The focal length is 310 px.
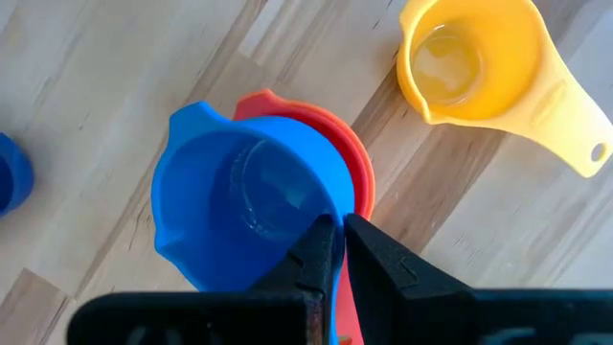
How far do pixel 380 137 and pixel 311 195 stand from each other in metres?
0.087

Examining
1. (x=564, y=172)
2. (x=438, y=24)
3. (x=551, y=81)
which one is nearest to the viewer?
(x=551, y=81)

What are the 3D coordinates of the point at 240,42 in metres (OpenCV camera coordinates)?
(-0.046, -0.083, 0.197)

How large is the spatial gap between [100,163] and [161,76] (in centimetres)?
7.3

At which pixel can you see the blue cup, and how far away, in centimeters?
[239,211], 14.0 centimeters

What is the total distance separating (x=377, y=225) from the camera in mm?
208

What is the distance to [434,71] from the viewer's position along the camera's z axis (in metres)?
0.194

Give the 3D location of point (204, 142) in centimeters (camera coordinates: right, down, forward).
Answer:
(-3.9, -1.1, 11.1)

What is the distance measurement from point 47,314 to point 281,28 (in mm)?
260

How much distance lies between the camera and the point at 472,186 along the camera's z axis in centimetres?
20.4

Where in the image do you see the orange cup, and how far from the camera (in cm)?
[360,172], 14.8 cm

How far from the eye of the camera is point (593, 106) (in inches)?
6.37

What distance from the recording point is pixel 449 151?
0.201m

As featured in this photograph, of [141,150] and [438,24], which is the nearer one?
[438,24]

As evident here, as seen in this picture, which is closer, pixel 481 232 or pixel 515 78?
pixel 515 78

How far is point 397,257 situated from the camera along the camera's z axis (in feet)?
0.237

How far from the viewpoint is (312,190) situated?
0.438ft

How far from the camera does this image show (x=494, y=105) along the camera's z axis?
6.67 inches
